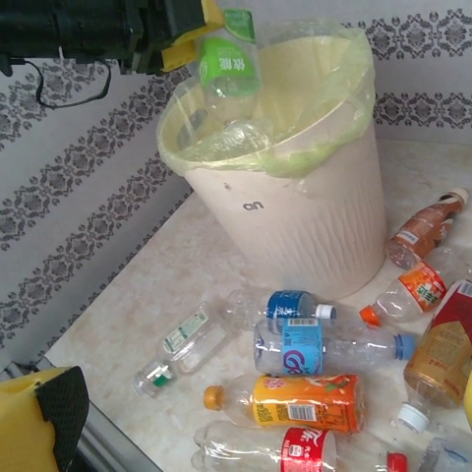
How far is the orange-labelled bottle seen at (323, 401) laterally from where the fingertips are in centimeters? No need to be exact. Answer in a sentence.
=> With respect to the gripper tips, the lateral displacement of the orange-labelled bottle seen at (323, 401) is 6 centimetres right.
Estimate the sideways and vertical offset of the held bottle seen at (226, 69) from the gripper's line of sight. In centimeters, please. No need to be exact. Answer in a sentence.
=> Before approaching the held bottle seen at (226, 69), the arm must first move 5 centimetres left and 6 centimetres up.
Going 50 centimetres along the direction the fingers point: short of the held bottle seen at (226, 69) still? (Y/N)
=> N
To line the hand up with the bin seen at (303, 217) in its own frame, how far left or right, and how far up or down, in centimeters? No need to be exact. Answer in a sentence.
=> The alignment correction needed for the bin seen at (303, 217) in the gripper's own frame is 3 centimetres right and 10 centimetres down.
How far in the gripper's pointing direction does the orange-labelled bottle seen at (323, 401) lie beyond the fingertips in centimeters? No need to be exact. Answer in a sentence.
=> Along the tool axis, the orange-labelled bottle seen at (323, 401) sits beyond the tool tip by 24 centimetres.
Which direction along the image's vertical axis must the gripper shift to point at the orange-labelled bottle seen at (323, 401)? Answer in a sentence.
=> In image space, the end effector points at the orange-labelled bottle seen at (323, 401) after moving down.
